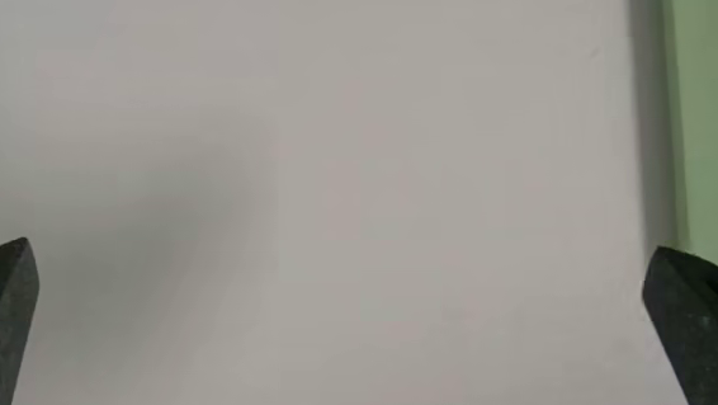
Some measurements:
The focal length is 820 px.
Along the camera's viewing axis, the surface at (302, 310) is 0.268 meters out.
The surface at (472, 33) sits 0.289 meters from the camera.
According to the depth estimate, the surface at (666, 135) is 0.289 meters from the camera.
